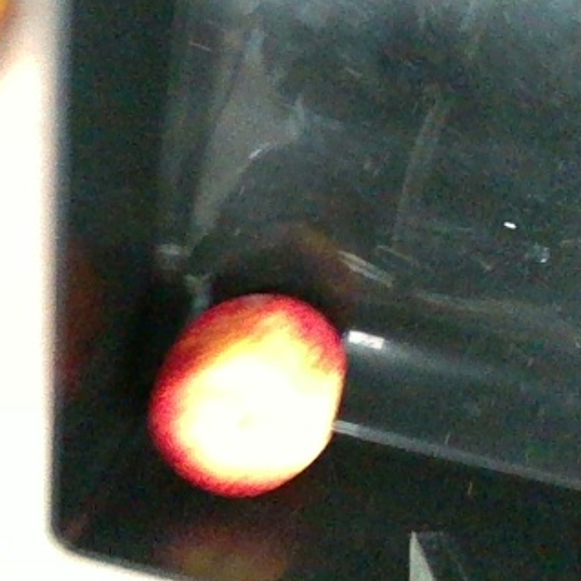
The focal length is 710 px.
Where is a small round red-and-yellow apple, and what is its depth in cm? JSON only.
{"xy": [246, 416], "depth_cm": 26.6}
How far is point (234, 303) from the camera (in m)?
0.29
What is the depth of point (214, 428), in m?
0.27
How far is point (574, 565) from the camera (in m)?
0.28
